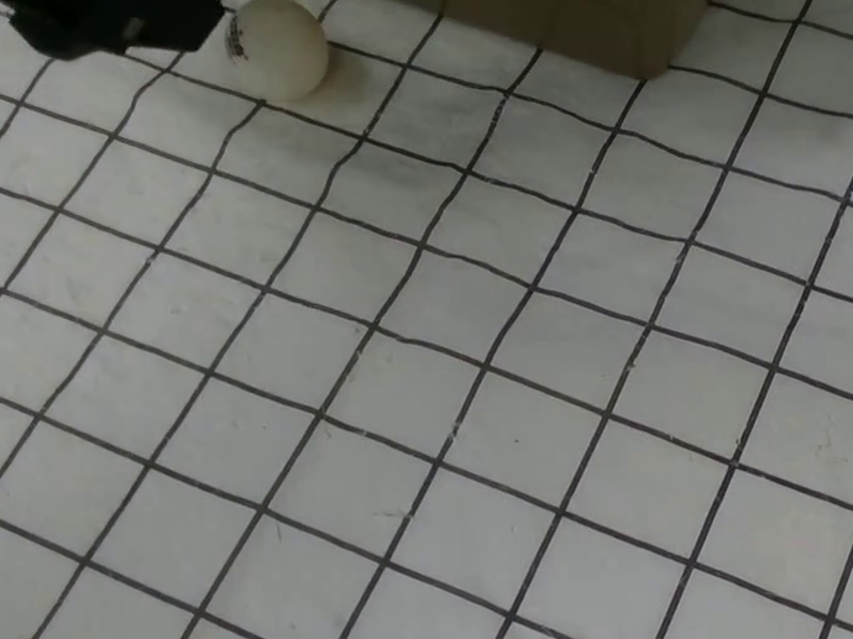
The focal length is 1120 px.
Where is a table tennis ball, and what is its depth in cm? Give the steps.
Pixel: (275, 41)
Opposite edges: (232, 63), (323, 33)
Span in pixels = sqrt((323 - 232)^2 + (63 - 33)^2) = 96 px
Physical span: about 3.8 cm
Distance = focal length * physical span / span in pixels = 1120 * 3.8 / 96 = 44.3 cm
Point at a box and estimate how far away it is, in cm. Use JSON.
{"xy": [615, 22], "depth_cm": 43.3}
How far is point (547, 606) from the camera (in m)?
0.371
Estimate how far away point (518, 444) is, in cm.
39.7
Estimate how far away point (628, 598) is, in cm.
37.1
